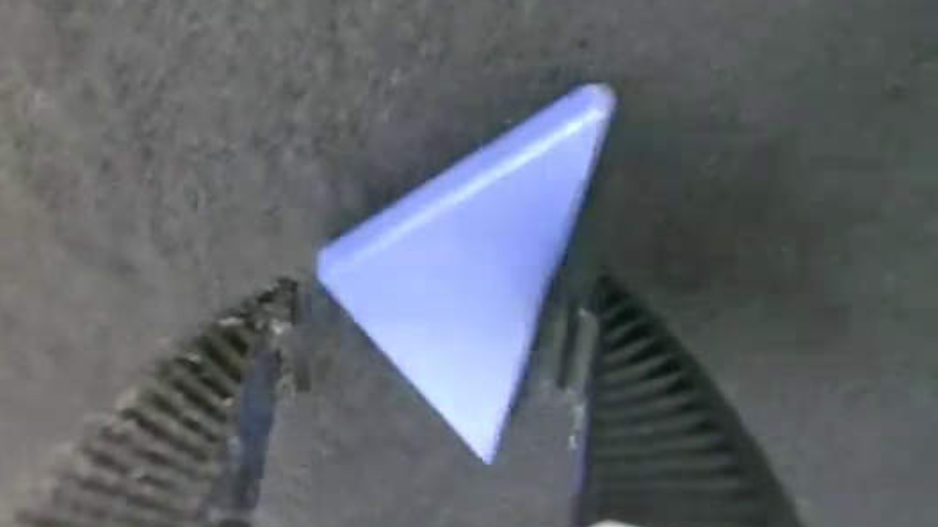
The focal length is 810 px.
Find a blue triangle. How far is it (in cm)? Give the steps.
Pixel: (467, 251)
Edge pixels: (374, 215), (554, 277)
Apparent size = sqrt((554 - 374)**2 + (277 - 215)**2) = 190 px
Physical size ~ 2.8 cm
Distance from the camera = focal length * physical size / apparent size = 810 * 2.8 / 190 = 11.9 cm
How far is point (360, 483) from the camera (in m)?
0.151
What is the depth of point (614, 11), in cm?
10.7
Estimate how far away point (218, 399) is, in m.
0.101
